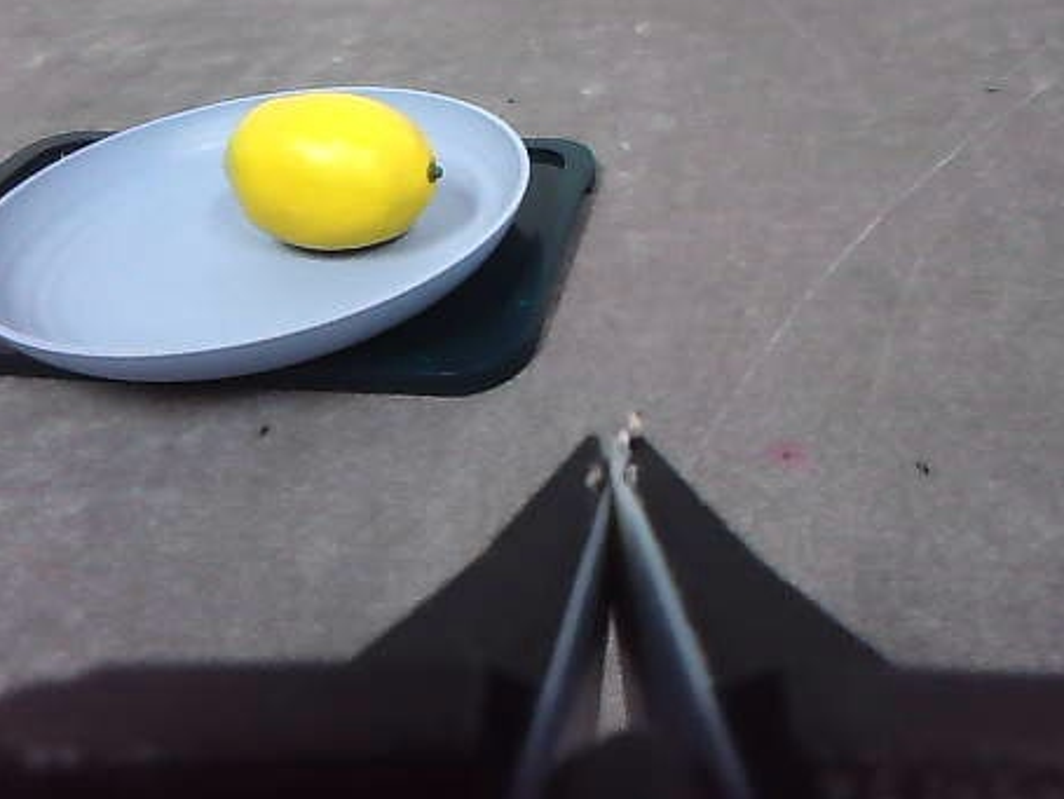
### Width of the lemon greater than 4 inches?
No.

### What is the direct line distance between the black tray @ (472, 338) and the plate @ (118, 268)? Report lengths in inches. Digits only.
5.8

